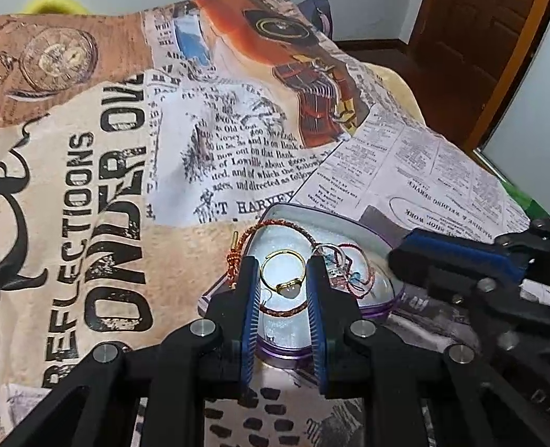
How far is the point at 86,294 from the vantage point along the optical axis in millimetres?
157

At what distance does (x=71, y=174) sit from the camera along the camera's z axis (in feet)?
0.713

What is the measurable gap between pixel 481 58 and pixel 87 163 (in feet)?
6.446

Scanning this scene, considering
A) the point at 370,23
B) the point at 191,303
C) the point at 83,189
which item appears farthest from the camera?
the point at 370,23

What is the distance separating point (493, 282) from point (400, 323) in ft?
0.336

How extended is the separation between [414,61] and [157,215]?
2.224 m

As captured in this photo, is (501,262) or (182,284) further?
(182,284)

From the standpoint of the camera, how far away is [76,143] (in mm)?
230

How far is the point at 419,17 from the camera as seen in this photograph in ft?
5.373

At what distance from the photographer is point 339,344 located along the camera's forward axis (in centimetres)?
8.0

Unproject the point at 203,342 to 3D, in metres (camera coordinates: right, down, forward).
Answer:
(-0.018, 0.031, 0.077)

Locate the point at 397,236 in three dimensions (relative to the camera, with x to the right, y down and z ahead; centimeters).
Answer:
(9.6, 1.2, 23.9)

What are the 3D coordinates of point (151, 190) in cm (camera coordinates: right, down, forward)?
(-8.7, -2.2, 21.4)

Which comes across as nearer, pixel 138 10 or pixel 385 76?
pixel 385 76

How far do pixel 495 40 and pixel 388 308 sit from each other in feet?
6.160

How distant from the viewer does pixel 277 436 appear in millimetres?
144

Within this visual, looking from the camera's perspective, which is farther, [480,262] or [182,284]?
[182,284]

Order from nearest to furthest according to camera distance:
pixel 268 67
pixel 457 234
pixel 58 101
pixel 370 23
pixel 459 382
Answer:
pixel 459 382
pixel 457 234
pixel 58 101
pixel 268 67
pixel 370 23

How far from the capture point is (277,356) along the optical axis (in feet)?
0.518

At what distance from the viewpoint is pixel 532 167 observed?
36.07 inches

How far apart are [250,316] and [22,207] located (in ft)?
0.663

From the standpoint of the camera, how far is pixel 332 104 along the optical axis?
36.2 cm

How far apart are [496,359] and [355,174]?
0.712ft
